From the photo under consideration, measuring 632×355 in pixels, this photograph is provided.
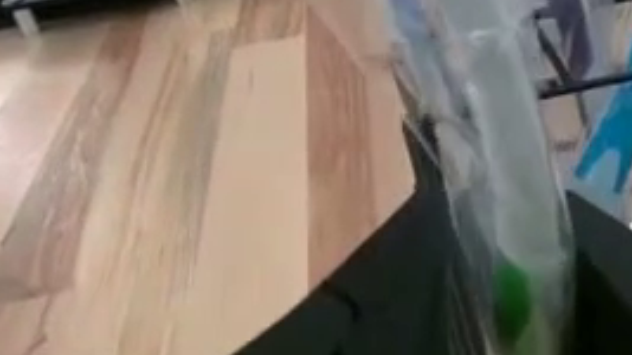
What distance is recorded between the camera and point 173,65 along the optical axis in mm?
452

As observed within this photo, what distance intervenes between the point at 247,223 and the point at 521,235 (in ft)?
0.797

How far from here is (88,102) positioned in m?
0.436

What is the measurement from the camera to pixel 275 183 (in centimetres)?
33.8

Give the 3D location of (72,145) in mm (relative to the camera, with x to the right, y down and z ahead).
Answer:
(-120, -17, 404)

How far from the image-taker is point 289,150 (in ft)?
1.167

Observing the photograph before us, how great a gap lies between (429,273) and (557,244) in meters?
0.017

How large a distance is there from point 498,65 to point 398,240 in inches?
0.88

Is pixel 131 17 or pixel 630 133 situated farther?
pixel 131 17

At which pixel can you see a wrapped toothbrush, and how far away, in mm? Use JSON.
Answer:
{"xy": [446, 86], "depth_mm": 81}

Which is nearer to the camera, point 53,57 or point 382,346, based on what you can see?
point 382,346

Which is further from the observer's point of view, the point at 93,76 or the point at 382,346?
the point at 93,76

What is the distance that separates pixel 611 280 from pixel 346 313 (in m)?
0.026

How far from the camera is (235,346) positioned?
26.9cm

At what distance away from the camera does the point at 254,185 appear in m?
0.340

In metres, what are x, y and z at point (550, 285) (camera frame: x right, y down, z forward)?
(0.026, 0.012, 0.083)

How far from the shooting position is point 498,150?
0.263ft

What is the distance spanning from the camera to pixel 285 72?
418 mm
